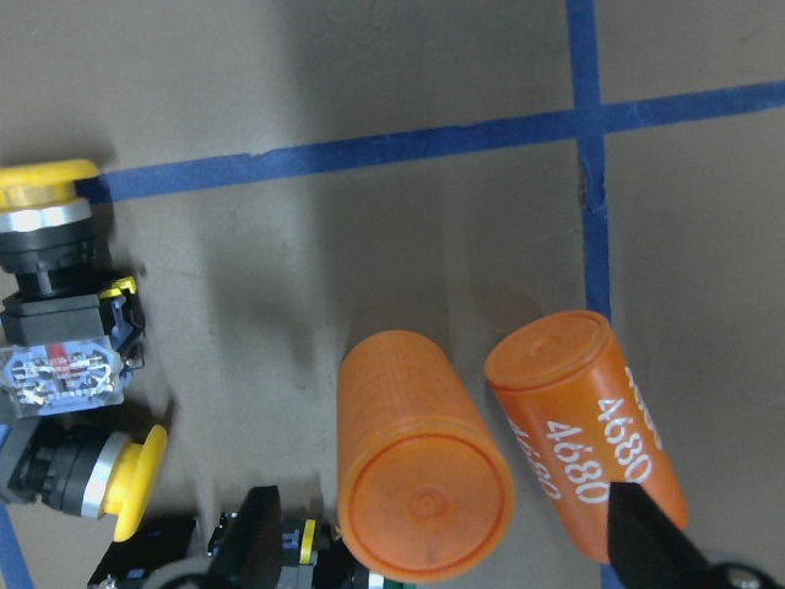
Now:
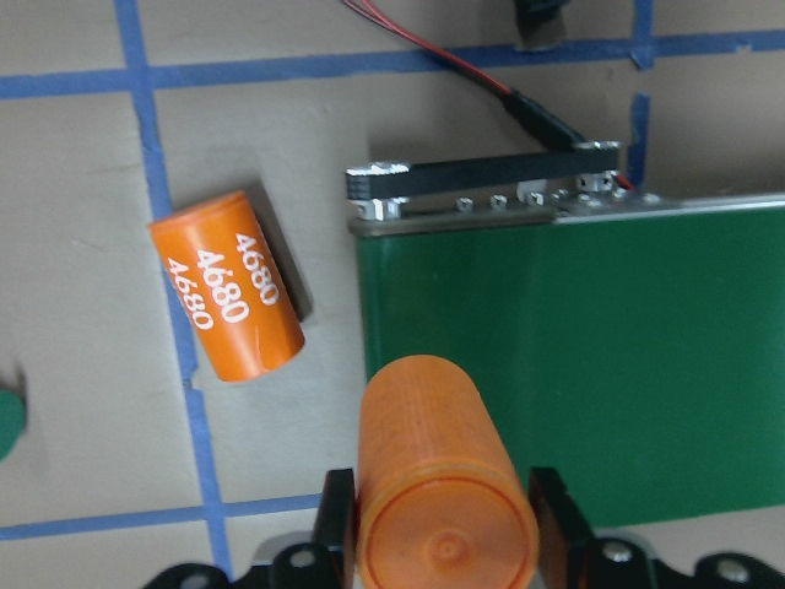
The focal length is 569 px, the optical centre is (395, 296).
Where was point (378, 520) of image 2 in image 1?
moved
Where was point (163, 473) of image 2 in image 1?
out of view
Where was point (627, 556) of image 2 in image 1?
on the gripper
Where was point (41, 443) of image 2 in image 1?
out of view
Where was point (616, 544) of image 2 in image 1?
on the gripper
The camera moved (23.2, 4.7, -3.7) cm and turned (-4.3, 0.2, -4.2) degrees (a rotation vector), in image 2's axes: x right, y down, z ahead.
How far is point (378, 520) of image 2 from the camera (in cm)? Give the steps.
Same point in image 1: it moved, so can't triangulate
Depth by eye ≈ 13.2 cm
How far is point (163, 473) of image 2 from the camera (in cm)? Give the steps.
Same point in image 1: out of view, so can't triangulate
Depth by eye ≈ 31.4 cm
